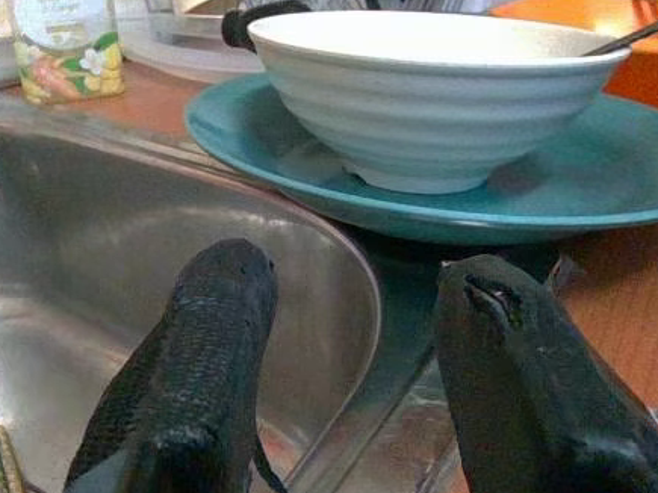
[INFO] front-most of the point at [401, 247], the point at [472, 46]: the point at [401, 247]
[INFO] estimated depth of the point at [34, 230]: 16 inches
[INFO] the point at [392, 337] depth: 8 inches
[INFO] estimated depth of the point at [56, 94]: 17 inches
